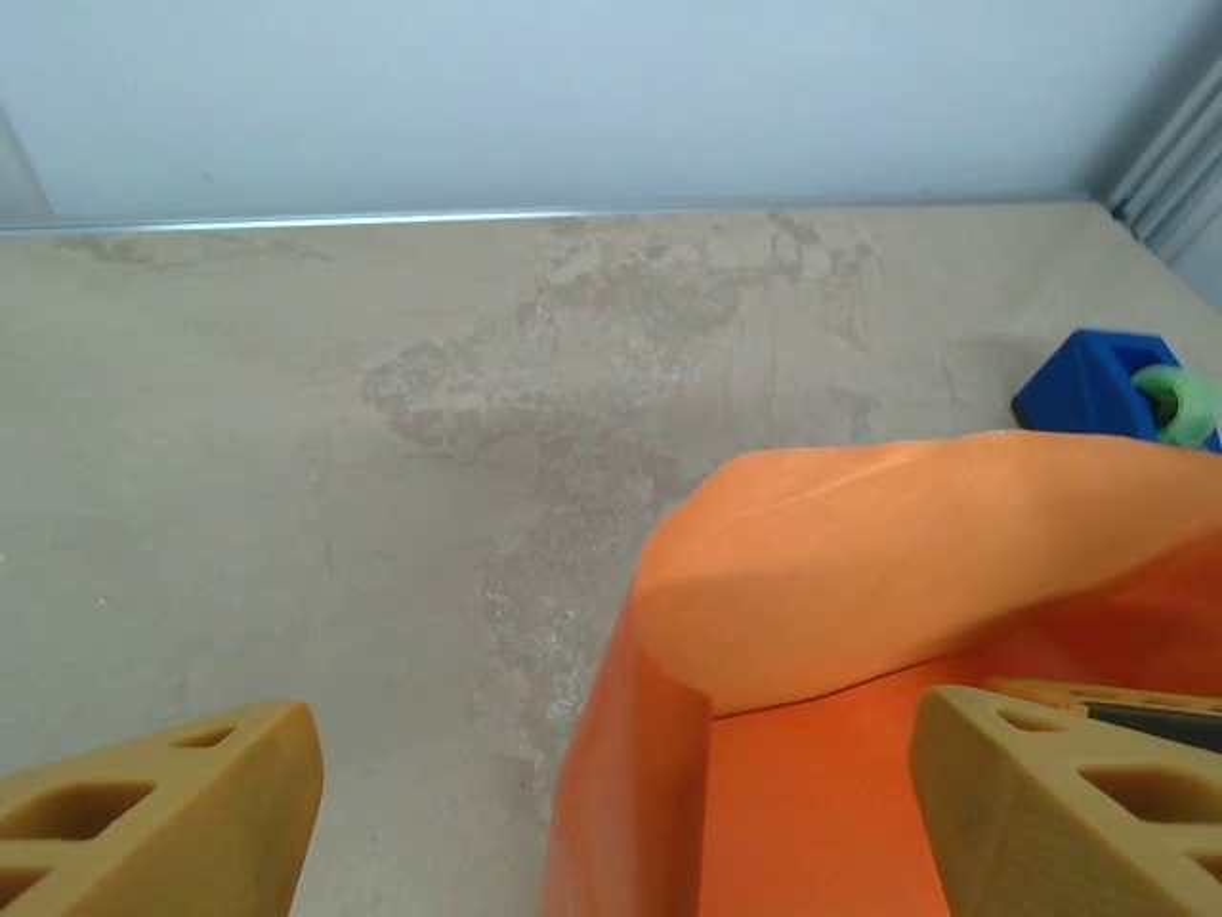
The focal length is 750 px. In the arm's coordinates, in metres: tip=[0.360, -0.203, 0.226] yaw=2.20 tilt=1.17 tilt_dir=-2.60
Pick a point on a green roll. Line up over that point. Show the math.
Green roll: at (1180, 396)
Going straight down, the gripper lands: below the image
Gap right in the image ≈ 0.331 m
Gap up in the image ≈ 0.241 m
Image right, in the arm's axes = (cos(yaw), sin(yaw)) = (cos(2.20), sin(2.20)) = (-0.589, 0.808)
Image up, in the arm's axes = (-sin(yaw), cos(yaw)) = (-0.808, -0.589)
Move = gap right × image right + gap up × image up = 0.331 × (-0.589, 0.808) + 0.241 × (-0.808, -0.589) = (-0.390, 0.125) m
New position = tip + move = (0.360, -0.203) + (-0.390, 0.125) = (-0.030, -0.078) m
Distance to move = √((-0.390)² + 0.125²) = 0.410 m
Lined up to begin with (within 0.02 m)? 0.410 ≥ 0.02, so no
